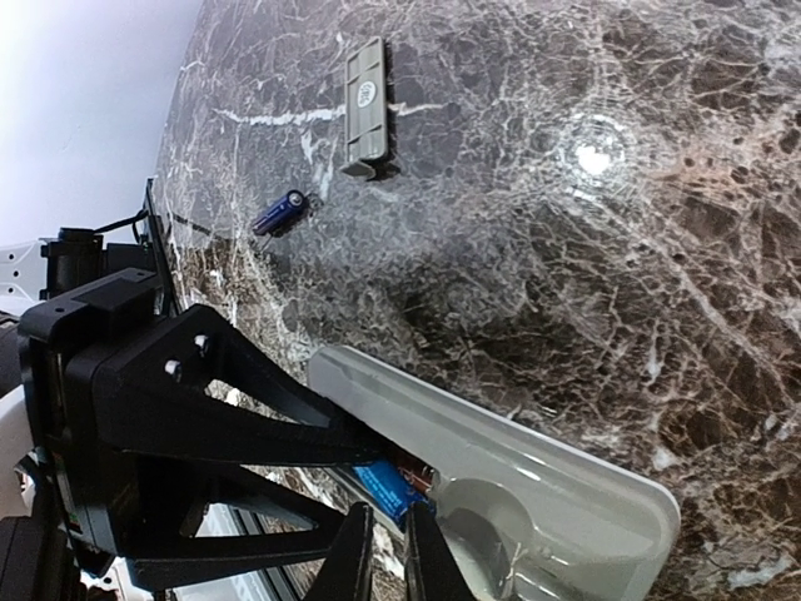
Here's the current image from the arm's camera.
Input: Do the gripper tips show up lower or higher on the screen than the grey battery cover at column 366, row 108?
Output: lower
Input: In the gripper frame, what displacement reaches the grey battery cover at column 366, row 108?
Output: 1.0 cm to the left, then 8.8 cm up, then 11.2 cm forward
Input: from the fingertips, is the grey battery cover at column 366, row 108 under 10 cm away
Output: no
